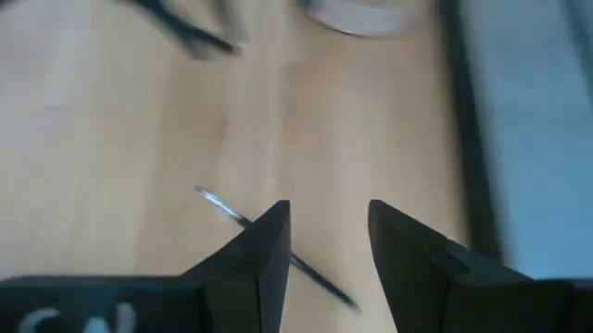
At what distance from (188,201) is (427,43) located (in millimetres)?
261

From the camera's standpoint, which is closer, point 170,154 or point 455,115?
point 170,154

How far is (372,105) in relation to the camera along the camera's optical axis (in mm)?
266

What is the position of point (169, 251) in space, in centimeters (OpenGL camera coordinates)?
(-9.1, -6.0, -21.6)

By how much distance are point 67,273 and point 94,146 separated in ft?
0.303

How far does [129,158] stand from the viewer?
0.756 feet

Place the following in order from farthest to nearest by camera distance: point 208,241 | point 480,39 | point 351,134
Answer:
point 480,39 > point 351,134 > point 208,241

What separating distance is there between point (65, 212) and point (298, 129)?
7.22 inches

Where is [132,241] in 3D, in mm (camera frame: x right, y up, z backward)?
(-118, -53, -215)

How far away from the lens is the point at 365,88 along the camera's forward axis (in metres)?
0.269

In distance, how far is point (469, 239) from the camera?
241 mm

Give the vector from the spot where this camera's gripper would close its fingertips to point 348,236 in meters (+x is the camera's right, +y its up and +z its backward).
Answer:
(0.029, -0.034, -0.123)

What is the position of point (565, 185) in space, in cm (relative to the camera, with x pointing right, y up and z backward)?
(23.5, -1.6, -26.2)

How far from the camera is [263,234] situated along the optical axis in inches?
3.01

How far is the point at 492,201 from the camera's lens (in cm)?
24.3

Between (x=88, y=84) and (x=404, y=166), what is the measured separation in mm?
268

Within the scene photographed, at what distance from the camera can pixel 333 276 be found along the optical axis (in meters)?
0.223

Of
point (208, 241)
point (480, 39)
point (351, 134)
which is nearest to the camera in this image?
point (208, 241)

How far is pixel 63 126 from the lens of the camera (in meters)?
0.232

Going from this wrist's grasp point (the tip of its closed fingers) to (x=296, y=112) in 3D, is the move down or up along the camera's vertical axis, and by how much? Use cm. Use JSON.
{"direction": "up", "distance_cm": 6.5}

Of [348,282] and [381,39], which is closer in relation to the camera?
[348,282]

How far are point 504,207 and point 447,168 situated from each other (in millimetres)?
55

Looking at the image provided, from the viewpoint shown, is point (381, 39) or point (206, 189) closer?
point (206, 189)

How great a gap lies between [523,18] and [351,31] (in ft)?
0.612

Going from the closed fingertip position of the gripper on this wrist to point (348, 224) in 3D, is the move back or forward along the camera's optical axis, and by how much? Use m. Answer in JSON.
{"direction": "forward", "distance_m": 0.126}

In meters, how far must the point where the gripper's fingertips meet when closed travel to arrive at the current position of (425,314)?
0.048

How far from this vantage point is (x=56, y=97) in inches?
9.35
